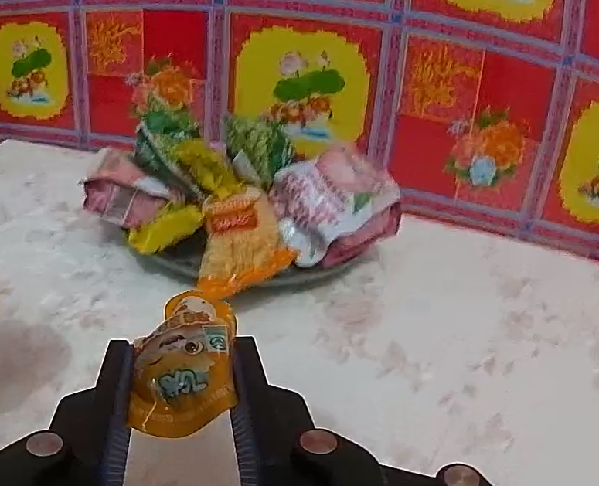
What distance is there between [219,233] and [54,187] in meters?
0.202

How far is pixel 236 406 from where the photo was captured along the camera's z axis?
0.321 feet

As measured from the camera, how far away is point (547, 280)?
1.062ft

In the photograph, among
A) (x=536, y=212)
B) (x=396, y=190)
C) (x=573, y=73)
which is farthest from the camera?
(x=536, y=212)

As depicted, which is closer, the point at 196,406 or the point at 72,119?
the point at 196,406

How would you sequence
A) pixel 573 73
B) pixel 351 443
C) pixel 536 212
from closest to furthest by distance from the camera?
pixel 351 443
pixel 573 73
pixel 536 212

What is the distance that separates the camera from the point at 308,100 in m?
0.389

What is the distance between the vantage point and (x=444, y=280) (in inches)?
12.24

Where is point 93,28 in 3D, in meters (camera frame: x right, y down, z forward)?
(-0.189, -0.209, 0.390)

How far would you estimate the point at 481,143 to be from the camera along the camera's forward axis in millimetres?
374

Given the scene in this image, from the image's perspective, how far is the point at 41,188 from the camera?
1.158 ft

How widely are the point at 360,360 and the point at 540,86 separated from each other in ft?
0.888

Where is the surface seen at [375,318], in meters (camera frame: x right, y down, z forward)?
(0.044, 0.043, 0.267)

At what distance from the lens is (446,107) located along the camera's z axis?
1.207ft

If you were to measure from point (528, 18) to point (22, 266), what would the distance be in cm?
41.0

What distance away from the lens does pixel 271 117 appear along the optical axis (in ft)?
1.327

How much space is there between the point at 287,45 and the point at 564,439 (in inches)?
13.43

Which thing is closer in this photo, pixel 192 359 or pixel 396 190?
pixel 192 359

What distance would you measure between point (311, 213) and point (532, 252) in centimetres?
21.0

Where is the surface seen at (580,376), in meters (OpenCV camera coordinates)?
(0.168, 0.075, 0.234)

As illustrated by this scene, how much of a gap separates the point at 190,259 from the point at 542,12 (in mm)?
326

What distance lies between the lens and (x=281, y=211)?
29.0 centimetres

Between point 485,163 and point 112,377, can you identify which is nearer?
point 112,377
